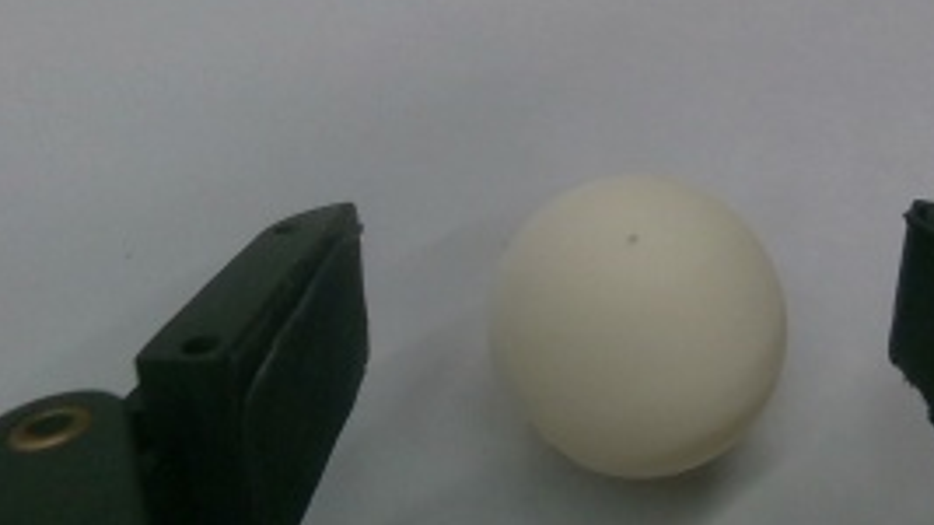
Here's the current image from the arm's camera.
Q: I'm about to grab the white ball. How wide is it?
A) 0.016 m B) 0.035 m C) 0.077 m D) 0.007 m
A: B) 0.035 m
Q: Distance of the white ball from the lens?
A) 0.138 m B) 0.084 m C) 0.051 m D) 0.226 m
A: B) 0.084 m
